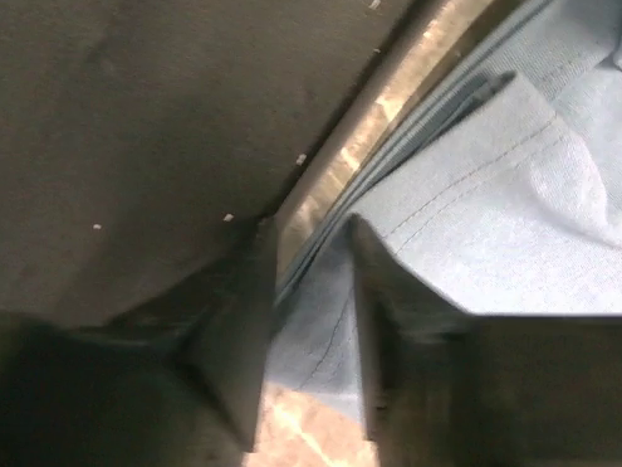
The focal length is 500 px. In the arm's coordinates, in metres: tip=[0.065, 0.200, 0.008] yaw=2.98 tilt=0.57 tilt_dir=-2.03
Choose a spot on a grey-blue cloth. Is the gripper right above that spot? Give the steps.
Grey-blue cloth: pixel (568, 199)
Where the gripper would land: (313, 227)
Offset right in the picture ≈ 0.075 m
Offset up in the picture ≈ 0.009 m
Picture right, in the arm's axes = (cos(yaw), sin(yaw)) = (cos(2.98), sin(2.98)) = (-0.987, 0.161)
Picture up, in the arm's axes = (-sin(yaw), cos(yaw)) = (-0.161, -0.987)
Move = offset right × picture right + offset up × picture up = 0.075 × (-0.987, 0.161) + 0.009 × (-0.161, -0.987) = (-0.075, 0.003) m
New position = tip + move = (0.065, 0.200) + (-0.075, 0.003) = (-0.010, 0.203) m
Distance to move = √((-0.075)² + 0.003²) = 0.075 m
Lined up (within 0.02 m)? 0.075 ≥ 0.02, so no
